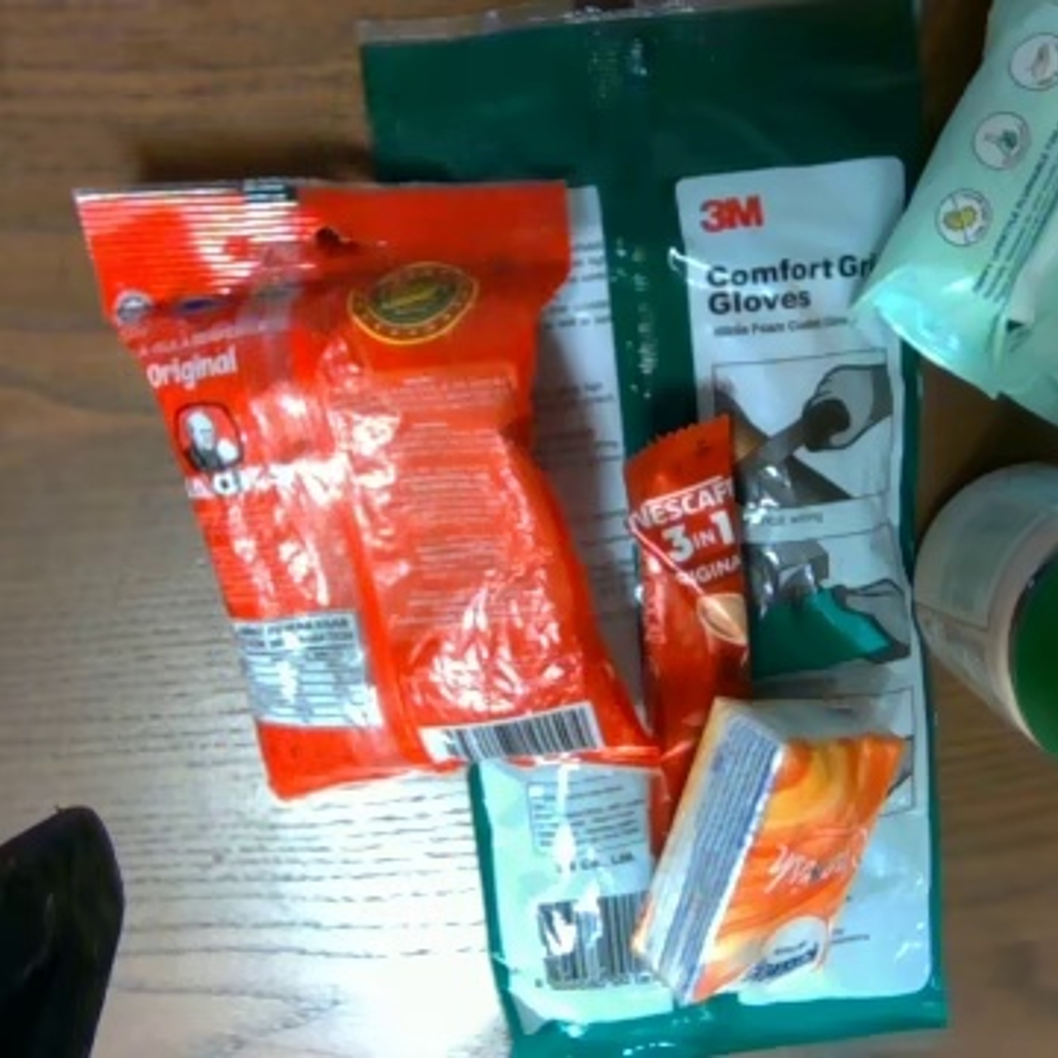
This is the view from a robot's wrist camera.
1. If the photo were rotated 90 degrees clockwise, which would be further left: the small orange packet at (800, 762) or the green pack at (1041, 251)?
The small orange packet
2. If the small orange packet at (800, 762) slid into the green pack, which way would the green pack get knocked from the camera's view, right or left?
Right
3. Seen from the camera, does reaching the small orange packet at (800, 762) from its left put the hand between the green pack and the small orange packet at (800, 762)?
No
